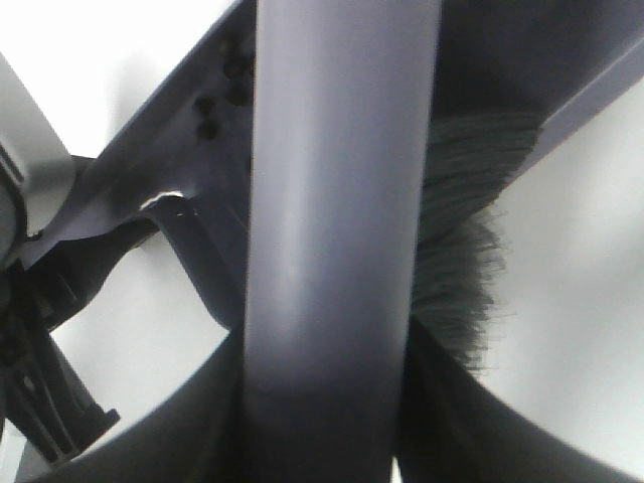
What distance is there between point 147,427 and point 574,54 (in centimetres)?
14.7

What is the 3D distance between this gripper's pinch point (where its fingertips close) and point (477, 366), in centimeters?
8.1

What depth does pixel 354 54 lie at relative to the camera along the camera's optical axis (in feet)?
0.260

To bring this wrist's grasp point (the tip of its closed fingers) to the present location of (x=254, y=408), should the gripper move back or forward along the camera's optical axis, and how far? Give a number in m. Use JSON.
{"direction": "back", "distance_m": 0.029}

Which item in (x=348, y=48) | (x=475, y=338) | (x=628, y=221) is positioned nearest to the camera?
(x=348, y=48)

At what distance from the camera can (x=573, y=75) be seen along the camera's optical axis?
14.9 cm

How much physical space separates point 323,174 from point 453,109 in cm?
10.0

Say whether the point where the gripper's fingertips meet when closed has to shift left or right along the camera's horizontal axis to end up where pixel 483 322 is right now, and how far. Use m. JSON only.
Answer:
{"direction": "right", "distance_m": 0.055}

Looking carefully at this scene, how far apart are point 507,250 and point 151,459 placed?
13.2cm

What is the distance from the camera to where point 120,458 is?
6.5 centimetres

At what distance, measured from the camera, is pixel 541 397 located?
0.552 ft

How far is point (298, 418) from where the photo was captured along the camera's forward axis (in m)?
0.087

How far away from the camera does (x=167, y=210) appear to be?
0.239 meters

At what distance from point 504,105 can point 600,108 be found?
0.026m

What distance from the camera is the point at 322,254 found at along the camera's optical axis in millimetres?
83

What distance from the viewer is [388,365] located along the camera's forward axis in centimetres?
9.0

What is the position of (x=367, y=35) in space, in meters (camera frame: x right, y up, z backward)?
(0.007, 0.029, -0.079)

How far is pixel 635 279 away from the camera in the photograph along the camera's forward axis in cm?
14.9

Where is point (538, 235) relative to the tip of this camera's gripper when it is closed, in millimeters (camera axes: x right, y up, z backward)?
(68, 28, -40)

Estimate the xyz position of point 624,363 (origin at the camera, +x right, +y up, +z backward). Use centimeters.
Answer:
(9.2, -4.2, -15.4)

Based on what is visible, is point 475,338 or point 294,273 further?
point 475,338

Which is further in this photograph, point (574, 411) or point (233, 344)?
point (574, 411)

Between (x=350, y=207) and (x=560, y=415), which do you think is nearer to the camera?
(x=350, y=207)

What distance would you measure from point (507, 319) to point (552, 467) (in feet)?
0.366

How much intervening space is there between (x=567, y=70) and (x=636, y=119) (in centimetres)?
2.4

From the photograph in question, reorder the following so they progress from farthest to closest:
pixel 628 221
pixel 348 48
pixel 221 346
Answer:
pixel 628 221, pixel 221 346, pixel 348 48

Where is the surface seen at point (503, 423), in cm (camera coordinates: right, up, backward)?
(2.7, -2.9, -7.5)
